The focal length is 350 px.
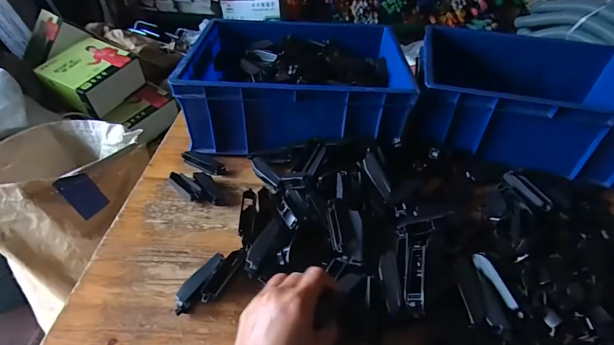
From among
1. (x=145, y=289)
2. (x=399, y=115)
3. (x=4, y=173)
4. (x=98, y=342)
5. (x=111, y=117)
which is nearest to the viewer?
(x=98, y=342)

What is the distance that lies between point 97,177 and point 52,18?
3.438 ft

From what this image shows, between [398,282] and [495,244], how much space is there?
0.465ft

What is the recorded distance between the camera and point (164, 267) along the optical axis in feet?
1.324

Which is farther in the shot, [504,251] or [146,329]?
[504,251]

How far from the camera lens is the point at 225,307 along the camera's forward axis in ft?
1.209

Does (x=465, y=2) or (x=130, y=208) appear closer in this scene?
(x=130, y=208)

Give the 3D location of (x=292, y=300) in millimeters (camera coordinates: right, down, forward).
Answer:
(-12, 99, 275)

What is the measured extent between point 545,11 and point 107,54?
1.404 meters

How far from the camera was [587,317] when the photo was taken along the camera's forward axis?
34.1 centimetres

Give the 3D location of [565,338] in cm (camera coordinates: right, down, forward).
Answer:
(24.2, 15.5, 33.0)

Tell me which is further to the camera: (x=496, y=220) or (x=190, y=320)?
(x=496, y=220)

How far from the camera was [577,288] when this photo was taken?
36.2 centimetres

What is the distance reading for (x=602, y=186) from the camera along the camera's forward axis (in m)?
0.522

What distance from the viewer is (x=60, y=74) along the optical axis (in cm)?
119.0

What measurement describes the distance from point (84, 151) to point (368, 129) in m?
0.850

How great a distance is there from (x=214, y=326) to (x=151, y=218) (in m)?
0.175

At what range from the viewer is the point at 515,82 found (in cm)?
74.1

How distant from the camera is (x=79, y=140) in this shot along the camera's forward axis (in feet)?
3.164

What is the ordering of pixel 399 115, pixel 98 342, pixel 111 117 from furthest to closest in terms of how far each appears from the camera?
pixel 111 117, pixel 399 115, pixel 98 342

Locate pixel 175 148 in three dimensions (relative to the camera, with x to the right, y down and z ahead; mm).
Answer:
(-214, -38, 575)

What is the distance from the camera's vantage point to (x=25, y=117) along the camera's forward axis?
104.2cm

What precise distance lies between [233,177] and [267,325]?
0.924ft
